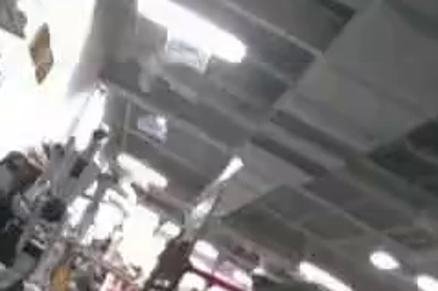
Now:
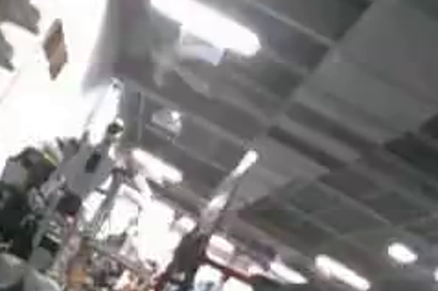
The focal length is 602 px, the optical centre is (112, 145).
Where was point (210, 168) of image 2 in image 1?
[196, 174]
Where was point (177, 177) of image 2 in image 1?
[162, 183]
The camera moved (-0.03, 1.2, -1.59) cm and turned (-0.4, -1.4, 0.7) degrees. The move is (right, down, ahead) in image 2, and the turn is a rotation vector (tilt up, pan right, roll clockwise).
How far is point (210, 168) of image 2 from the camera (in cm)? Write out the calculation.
In image 1: (196, 174)
Lens distortion: small
With the camera's turn undone = (196, 174) rotated by (0.4, 1.4, -0.7) degrees = (211, 169)
Parallax in x = 211 - 210 = 1 px, too small to triangulate
Depth: about 925.9 cm
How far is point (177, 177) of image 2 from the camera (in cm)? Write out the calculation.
In image 1: (162, 183)
Lens distortion: small
With the camera's turn undone = (162, 183) rotated by (0.4, 1.4, -0.7) degrees = (177, 178)
Parallax in y = 178 - 177 = 1 px, too small to triangulate
Depth: about 924.0 cm
